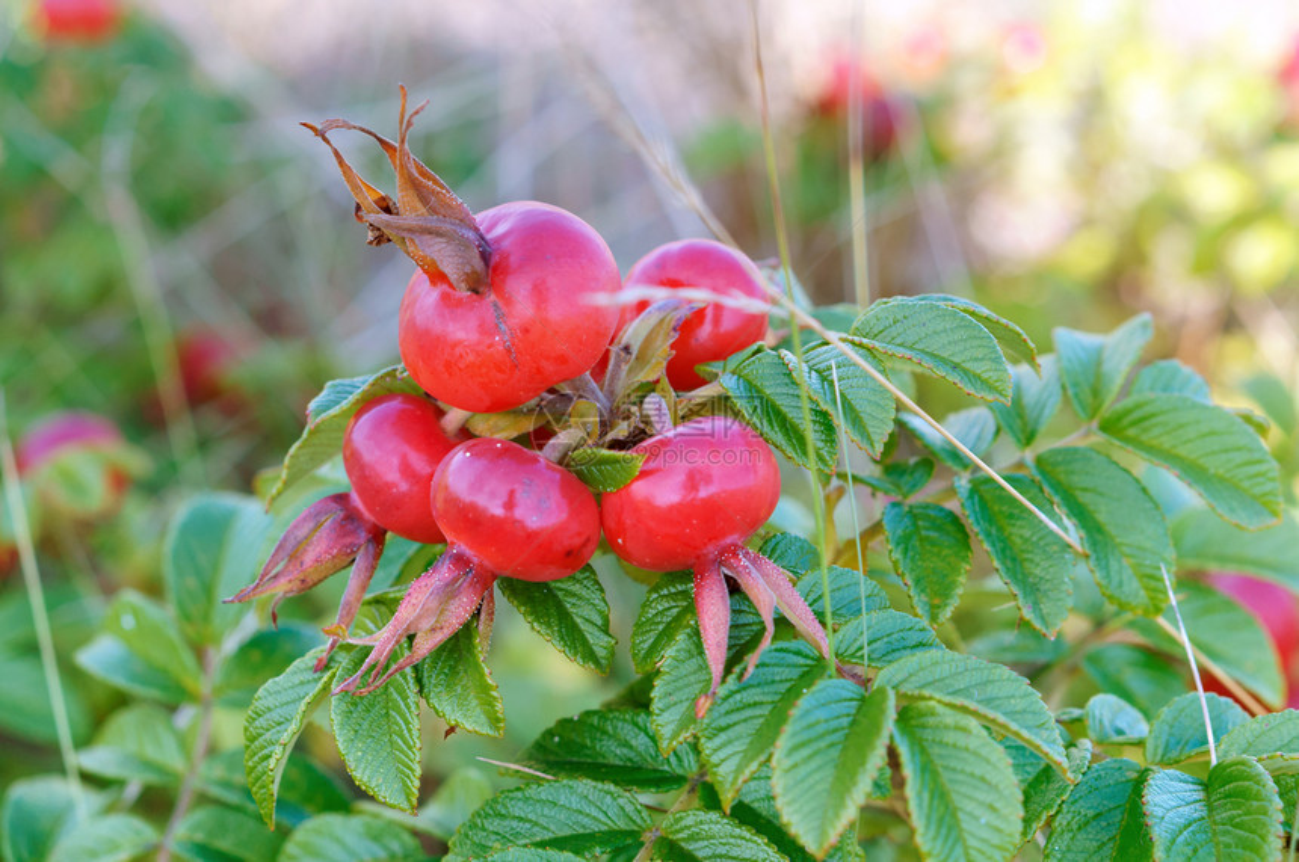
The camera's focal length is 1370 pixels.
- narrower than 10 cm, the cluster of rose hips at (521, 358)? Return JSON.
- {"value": true}
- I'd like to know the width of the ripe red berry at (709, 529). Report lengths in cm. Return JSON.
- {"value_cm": 1.9}
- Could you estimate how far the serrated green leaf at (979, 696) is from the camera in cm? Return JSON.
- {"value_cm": 15.2}
